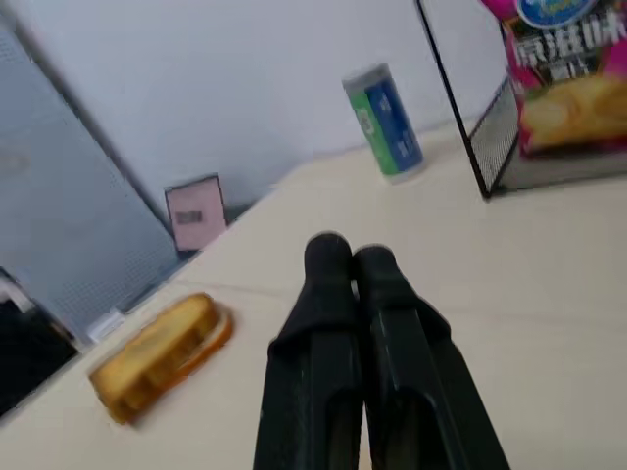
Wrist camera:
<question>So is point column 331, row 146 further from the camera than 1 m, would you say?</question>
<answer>No</answer>
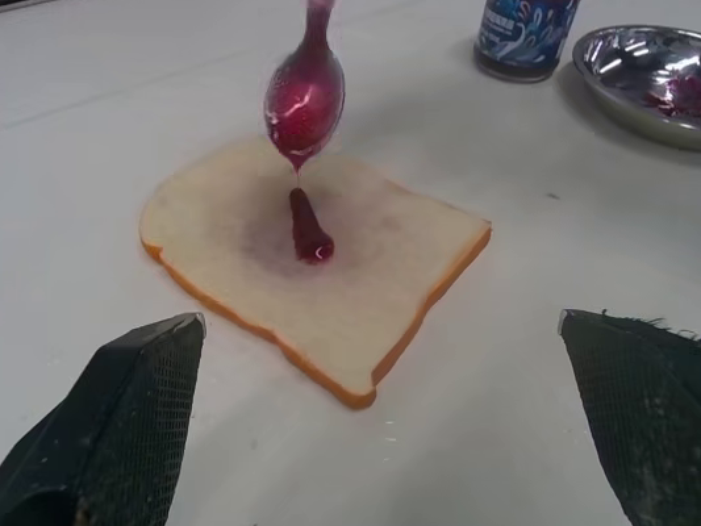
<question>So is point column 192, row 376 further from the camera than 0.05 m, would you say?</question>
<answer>Yes</answer>
